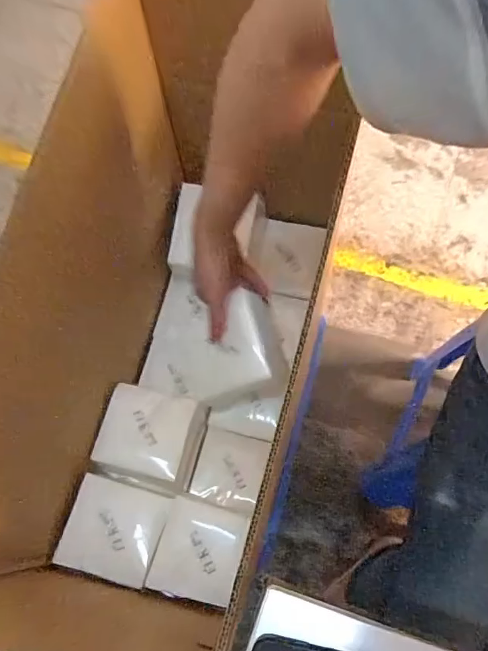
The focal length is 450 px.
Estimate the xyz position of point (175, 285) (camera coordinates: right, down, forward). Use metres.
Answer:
(-0.100, -0.041, 0.753)

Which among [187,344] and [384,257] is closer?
[187,344]

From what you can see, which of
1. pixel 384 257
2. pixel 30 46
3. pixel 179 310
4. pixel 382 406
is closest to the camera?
pixel 179 310

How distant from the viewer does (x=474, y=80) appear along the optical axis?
24.9 cm

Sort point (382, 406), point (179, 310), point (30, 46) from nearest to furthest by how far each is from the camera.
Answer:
1. point (179, 310)
2. point (382, 406)
3. point (30, 46)

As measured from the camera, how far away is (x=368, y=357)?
42.51 inches

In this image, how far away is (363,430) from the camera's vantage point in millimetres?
1008

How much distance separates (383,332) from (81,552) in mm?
856

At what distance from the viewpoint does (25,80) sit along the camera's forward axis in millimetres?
1649

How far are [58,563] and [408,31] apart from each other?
1.930 ft

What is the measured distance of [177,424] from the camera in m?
0.605

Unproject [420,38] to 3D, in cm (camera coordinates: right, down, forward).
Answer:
(9.1, -13.3, 26.3)

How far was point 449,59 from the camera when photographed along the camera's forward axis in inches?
10.08

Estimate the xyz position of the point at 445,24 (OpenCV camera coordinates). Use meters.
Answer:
(0.097, -0.131, 0.248)

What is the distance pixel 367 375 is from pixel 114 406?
0.659m

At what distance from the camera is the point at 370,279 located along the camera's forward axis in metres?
1.180

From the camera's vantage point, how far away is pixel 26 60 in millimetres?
1645

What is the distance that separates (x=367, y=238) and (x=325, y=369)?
38.6 cm

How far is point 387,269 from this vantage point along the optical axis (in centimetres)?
119.7

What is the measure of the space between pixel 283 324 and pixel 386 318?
456 mm

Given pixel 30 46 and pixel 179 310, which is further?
pixel 30 46

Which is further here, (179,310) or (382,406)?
(382,406)

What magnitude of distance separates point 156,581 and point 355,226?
3.300ft
